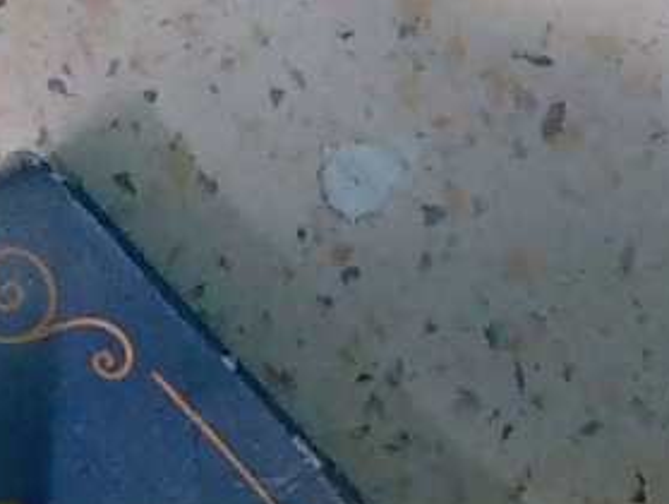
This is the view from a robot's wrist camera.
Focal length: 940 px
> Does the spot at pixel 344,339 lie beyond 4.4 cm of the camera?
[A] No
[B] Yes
B
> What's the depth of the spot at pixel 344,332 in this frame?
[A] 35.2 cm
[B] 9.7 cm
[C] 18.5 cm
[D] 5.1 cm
B
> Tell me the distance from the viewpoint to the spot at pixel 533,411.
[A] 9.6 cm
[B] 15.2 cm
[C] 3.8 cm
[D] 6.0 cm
A
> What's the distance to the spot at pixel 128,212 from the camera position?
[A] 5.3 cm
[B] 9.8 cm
B
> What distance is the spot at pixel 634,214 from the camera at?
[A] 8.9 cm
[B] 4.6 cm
A
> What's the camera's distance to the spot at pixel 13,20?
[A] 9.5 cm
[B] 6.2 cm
A
